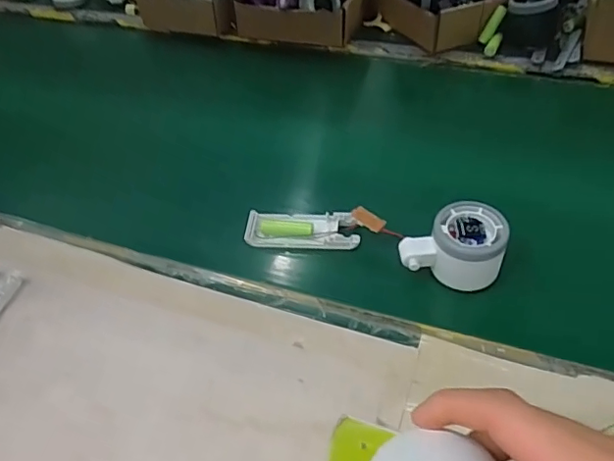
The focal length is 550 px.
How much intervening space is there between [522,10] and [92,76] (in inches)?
27.77

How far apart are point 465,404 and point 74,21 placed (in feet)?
2.89

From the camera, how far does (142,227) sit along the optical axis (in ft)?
3.75

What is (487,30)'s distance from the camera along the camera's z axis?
0.70m

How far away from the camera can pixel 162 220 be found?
1.15m

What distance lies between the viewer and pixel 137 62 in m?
0.94

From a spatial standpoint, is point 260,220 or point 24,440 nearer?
point 24,440

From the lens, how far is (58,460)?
0.38 metres

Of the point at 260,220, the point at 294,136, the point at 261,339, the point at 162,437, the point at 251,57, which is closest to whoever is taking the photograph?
the point at 162,437

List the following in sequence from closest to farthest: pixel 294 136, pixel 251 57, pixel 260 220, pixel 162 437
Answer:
1. pixel 162 437
2. pixel 260 220
3. pixel 251 57
4. pixel 294 136

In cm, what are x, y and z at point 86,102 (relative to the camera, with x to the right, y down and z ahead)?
(-41.0, -23.8, 102.7)

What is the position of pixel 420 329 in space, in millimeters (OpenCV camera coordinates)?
(88, 76, 427)

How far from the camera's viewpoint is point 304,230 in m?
0.51

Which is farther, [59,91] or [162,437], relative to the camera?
[59,91]

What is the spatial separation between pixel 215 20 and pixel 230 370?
0.55 m

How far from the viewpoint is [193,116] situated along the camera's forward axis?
1.04m

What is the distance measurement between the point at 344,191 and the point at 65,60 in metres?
0.57

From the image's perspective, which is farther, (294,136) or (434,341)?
(294,136)

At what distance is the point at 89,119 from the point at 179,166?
0.19 meters

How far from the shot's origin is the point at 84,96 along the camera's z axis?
40.11 inches

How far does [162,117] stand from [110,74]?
0.391ft

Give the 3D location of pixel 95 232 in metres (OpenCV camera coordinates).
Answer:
(-0.443, 0.005, 1.156)

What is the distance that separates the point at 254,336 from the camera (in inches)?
16.72
